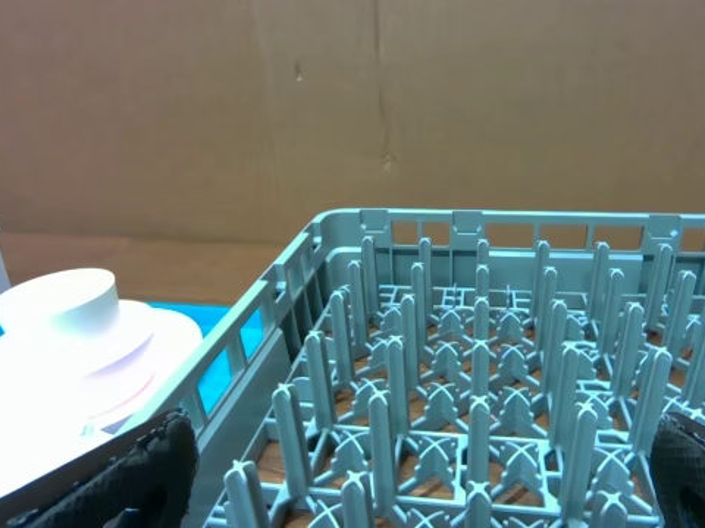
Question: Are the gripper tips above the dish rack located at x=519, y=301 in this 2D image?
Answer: No

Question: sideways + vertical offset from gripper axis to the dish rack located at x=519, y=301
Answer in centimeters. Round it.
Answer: Right: 9 cm; down: 16 cm

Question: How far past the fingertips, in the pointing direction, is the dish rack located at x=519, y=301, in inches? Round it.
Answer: 13 in

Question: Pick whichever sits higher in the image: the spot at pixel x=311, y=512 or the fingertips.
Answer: The fingertips

